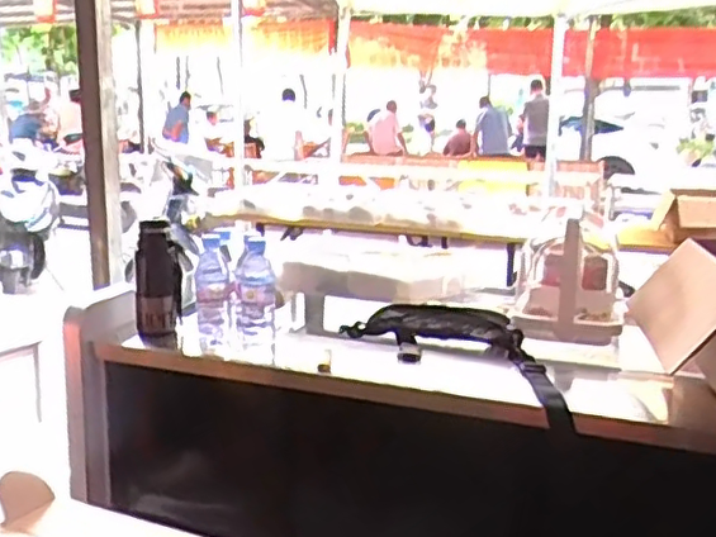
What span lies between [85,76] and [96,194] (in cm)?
42.2

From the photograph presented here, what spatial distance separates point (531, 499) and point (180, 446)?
3.560 ft

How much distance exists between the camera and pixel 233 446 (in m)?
1.98

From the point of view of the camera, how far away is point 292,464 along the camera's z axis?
6.135ft

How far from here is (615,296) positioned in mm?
1356

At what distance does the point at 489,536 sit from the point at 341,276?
23.15 inches

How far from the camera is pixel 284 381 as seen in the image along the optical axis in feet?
4.05

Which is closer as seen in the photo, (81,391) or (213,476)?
(81,391)

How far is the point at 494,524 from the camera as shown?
1.42 metres

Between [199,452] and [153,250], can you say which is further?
[199,452]

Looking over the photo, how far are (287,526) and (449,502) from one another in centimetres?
58.1

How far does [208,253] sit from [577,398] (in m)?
0.72

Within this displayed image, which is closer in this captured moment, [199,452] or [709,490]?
[709,490]

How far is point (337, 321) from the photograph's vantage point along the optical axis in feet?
7.30

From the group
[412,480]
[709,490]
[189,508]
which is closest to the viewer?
[709,490]

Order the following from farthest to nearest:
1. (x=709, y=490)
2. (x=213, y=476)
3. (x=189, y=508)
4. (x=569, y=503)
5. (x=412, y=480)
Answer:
1. (x=213, y=476)
2. (x=412, y=480)
3. (x=189, y=508)
4. (x=569, y=503)
5. (x=709, y=490)

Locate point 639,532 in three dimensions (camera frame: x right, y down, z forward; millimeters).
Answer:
(438, 411, 1189)

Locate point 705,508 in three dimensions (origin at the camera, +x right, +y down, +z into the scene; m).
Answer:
(0.490, 0.339, 1.079)

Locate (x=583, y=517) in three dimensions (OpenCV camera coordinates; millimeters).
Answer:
(371, 409, 1255)

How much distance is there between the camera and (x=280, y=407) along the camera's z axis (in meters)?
1.85

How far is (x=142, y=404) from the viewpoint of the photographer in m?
2.10

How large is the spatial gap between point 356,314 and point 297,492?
0.55 m

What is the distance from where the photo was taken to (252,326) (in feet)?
4.28
